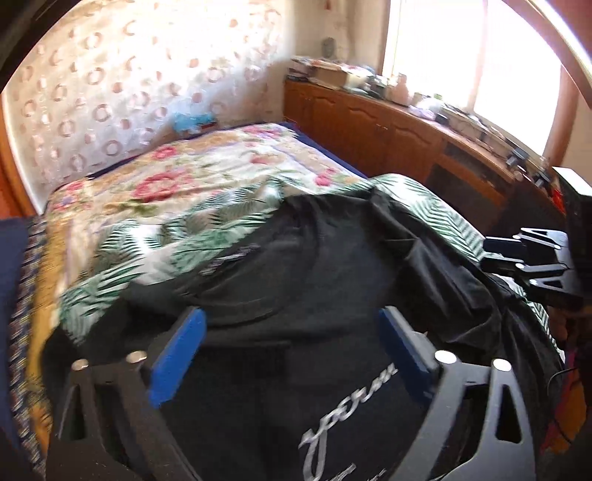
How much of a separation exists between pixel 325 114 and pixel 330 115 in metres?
0.06

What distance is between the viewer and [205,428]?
0.11 m

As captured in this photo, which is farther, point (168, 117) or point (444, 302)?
point (168, 117)

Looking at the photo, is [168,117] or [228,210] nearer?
[228,210]

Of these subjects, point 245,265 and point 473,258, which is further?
point 473,258

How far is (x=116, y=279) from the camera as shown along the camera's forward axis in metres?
0.18

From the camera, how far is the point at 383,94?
126.6 cm

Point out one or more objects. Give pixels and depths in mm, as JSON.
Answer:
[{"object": "bed", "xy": [192, 189], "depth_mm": 709}, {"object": "black T-shirt", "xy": [333, 281], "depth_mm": 194}, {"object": "wooden cabinet", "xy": [393, 133], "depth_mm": 1120}]

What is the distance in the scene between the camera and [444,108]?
1.02 metres

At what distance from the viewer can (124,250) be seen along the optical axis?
15.05 inches

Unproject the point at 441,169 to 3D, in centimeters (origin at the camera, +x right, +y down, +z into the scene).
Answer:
(82.4, -43.5, 99.4)

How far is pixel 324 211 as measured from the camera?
0.25 metres

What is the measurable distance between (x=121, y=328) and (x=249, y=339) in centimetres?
10.3

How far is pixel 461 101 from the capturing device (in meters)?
0.95

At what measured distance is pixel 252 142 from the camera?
102.7 cm

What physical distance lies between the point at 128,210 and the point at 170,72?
128.1cm

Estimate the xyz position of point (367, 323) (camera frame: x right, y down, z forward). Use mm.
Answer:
(61, 60, 170)

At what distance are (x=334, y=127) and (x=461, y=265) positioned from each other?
1.54 metres
